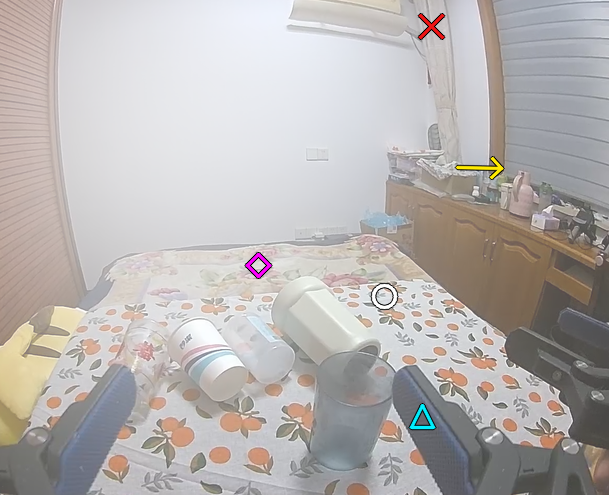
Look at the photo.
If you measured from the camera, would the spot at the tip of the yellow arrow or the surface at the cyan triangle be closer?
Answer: The surface at the cyan triangle sits closer.
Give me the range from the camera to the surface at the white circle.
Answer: It's roughly 58.0 centimeters from the lens.
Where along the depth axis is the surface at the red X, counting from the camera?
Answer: That's 189.5 centimeters.
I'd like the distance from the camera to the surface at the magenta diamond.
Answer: The surface at the magenta diamond sits about 138.8 centimeters away.
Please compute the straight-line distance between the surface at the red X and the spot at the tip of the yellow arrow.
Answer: Close to 119.4 centimeters.
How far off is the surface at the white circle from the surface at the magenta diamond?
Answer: 88.1 centimeters
